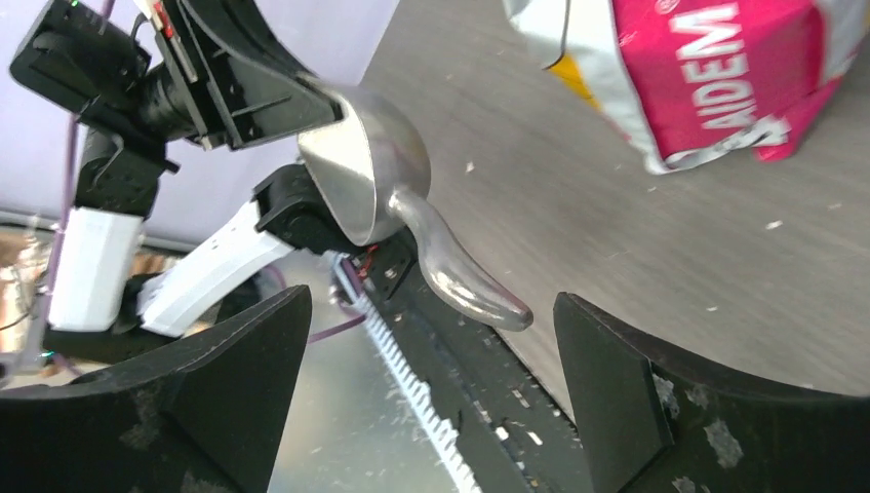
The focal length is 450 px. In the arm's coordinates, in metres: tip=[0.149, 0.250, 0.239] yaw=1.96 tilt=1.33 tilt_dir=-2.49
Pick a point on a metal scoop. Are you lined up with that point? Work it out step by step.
Metal scoop: at (363, 153)
Where the gripper would land, going straight down: (471, 307)
Offset right in the image ≈ -0.048 m
Offset up in the image ≈ 0.077 m
Image right, in the arm's axes = (cos(yaw), sin(yaw)) = (cos(1.96), sin(1.96)) = (-0.379, 0.925)
Image up, in the arm's axes = (-sin(yaw), cos(yaw)) = (-0.925, -0.379)
Move = offset right × image right + offset up × image up = -0.048 × (-0.379, 0.925) + 0.077 × (-0.925, -0.379) = (-0.053, -0.074) m
New position = tip + move = (0.149, 0.250) + (-0.053, -0.074) = (0.096, 0.176) m
Distance to move = √((-0.053)² + (-0.074)²) = 0.091 m
Lined up (within 0.02 m)? 0.091 ≥ 0.02, so no
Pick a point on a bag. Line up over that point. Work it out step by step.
Bag: at (708, 76)
Where the gripper would land, going straight down: (471, 307)
Offset right in the image ≈ 0.074 m
Offset up in the image ≈ 0.112 m
Image right, in the arm's axes = (cos(yaw), sin(yaw)) = (cos(1.96), sin(1.96)) = (-0.379, 0.925)
Image up, in the arm's axes = (-sin(yaw), cos(yaw)) = (-0.925, -0.379)
Move = offset right × image right + offset up × image up = 0.074 × (-0.379, 0.925) + 0.112 × (-0.925, -0.379) = (-0.132, 0.026) m
New position = tip + move = (0.149, 0.250) + (-0.132, 0.026) = (0.017, 0.276) m
Distance to move = √((-0.132)² + 0.026²) = 0.135 m
Already lined up (within 0.02 m)? 0.135 ≥ 0.02, so no
